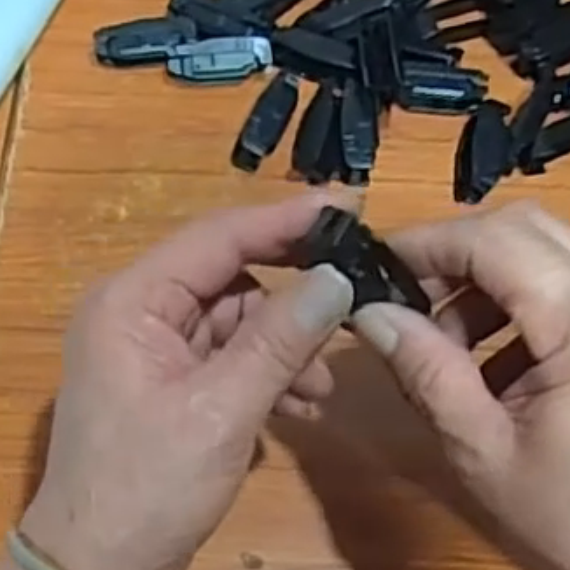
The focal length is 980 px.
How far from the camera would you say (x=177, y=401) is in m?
0.28

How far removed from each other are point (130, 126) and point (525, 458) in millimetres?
269

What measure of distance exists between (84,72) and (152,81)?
0.108 feet

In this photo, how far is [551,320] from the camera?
266 mm

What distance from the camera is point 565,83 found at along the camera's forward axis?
1.563 ft

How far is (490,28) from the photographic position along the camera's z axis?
497 mm

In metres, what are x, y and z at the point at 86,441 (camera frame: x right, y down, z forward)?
(-0.056, 0.044, 0.274)

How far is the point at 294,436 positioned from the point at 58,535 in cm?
14.2

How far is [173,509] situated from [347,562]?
0.12 metres

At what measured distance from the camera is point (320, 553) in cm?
37.5

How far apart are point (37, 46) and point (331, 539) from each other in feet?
0.90

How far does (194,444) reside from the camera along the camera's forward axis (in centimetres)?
27.5

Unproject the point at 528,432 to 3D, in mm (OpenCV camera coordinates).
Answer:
(66, 40, 268)

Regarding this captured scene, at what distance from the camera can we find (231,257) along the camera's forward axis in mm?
303

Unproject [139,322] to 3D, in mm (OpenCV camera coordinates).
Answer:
(-43, 11, 286)

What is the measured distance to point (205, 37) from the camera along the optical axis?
473 millimetres

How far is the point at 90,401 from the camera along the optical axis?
277 millimetres

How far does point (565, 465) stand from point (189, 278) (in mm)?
120
